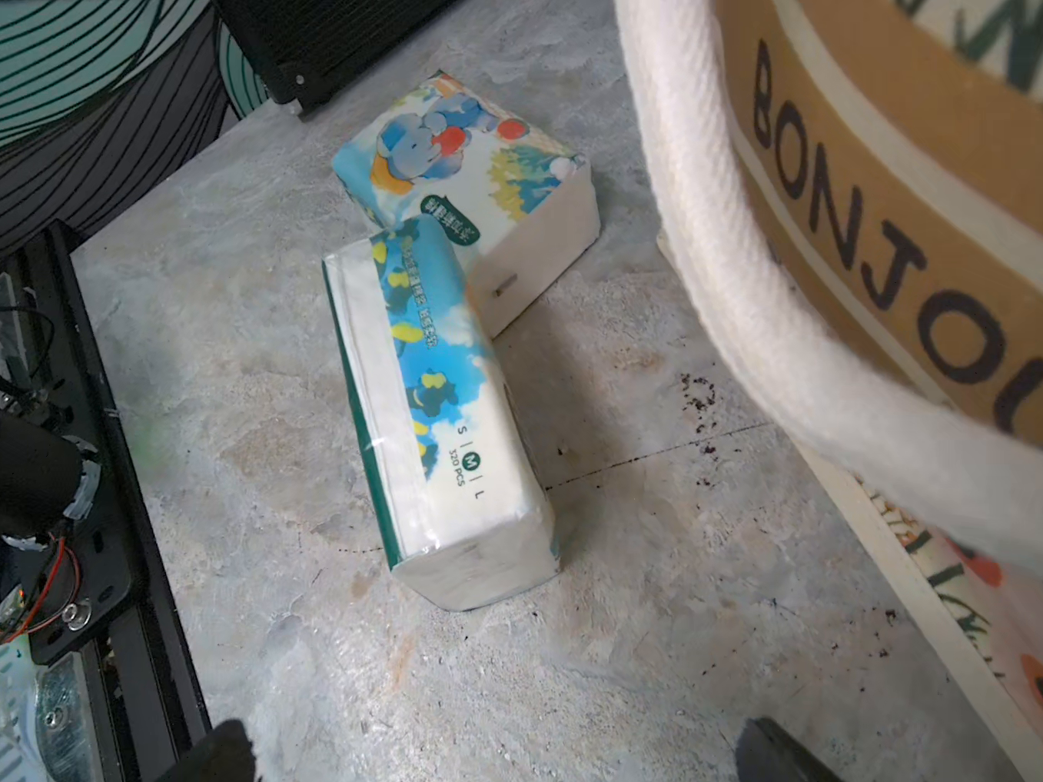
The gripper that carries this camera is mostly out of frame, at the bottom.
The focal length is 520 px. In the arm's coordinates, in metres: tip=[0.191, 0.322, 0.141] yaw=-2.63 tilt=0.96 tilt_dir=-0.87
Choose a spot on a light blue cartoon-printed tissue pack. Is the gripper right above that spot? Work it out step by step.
Light blue cartoon-printed tissue pack: pixel (446, 158)
Where the gripper would land: (571, 743)
Gap right in the picture ≈ -0.045 m
Gap up in the picture ≈ 0.272 m
Picture right, in the arm's axes = (cos(yaw), sin(yaw)) = (cos(-2.63), sin(-2.63)) = (-0.872, -0.490)
Picture up, in the arm's axes = (-sin(yaw), cos(yaw)) = (0.490, -0.872)
Move = gap right × picture right + gap up × picture up = -0.045 × (-0.872, -0.490) + 0.272 × (0.490, -0.872) = (0.173, -0.215) m
Target = tip + move = (0.191, 0.322) + (0.173, -0.215) = (0.364, 0.107) m
Length of the move = √(0.173² + (-0.215)²) = 0.276 m
Lined up (within 0.02 m)? 0.276 ≥ 0.02, so no
